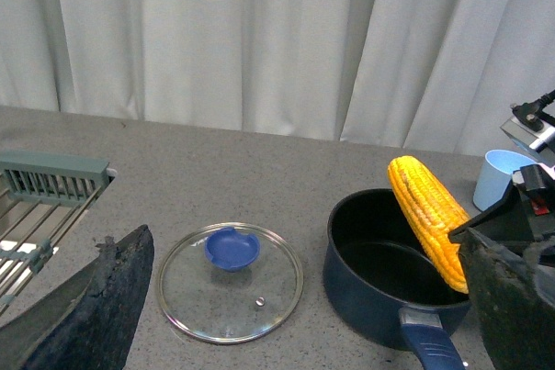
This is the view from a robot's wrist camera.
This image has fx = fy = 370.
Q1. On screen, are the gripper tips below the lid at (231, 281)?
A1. No.

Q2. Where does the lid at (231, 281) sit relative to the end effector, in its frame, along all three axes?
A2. Left 5.5cm, down 25.6cm, forward 22.7cm.

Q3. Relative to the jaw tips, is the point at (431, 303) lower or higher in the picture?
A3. Lower.

